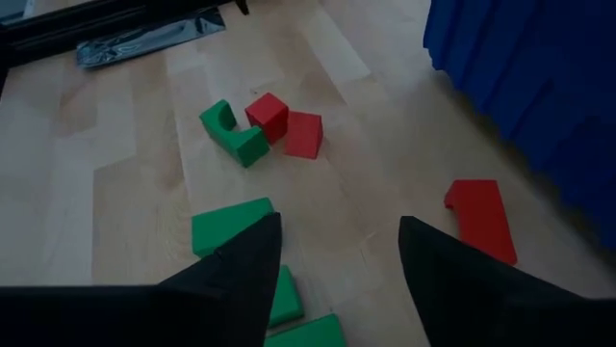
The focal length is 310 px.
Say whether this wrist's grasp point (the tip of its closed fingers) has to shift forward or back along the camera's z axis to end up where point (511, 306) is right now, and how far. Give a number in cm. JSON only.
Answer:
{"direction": "back", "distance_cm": 5.4}

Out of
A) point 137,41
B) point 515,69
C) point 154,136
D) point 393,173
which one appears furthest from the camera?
point 137,41

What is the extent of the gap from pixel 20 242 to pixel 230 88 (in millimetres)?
240

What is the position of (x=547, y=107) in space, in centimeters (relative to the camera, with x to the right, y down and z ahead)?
(15.5, -4.4, 20.2)

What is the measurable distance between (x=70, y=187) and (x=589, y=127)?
0.413m

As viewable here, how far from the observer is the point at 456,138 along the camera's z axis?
285mm

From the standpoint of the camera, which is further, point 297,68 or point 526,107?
point 297,68

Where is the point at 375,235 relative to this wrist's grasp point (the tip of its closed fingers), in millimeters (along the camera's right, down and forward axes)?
(41, 29, 135)

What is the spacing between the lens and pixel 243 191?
0.910 ft

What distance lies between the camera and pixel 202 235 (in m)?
0.226

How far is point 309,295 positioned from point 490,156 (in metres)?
0.194

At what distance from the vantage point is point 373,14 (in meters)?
0.399

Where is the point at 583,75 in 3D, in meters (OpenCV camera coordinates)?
(0.153, -0.055, 0.173)

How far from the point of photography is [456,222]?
0.800 feet

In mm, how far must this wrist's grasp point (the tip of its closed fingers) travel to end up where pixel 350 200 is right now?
155

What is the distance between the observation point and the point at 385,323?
21.1cm

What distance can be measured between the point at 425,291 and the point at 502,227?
156mm

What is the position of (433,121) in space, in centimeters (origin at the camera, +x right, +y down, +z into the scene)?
(11.8, -5.0, 29.8)

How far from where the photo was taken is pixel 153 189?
0.943 ft

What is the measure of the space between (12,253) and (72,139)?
0.408ft

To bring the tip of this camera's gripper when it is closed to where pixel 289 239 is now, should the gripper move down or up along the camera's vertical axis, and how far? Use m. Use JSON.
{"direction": "down", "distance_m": 0.033}

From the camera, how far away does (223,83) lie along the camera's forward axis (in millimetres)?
357

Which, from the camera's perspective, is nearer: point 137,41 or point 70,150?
point 70,150

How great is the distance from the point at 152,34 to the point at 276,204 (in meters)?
0.316

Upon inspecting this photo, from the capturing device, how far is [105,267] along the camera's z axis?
251mm

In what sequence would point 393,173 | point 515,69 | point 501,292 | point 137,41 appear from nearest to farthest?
point 501,292, point 515,69, point 393,173, point 137,41

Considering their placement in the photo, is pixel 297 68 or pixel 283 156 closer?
pixel 283 156
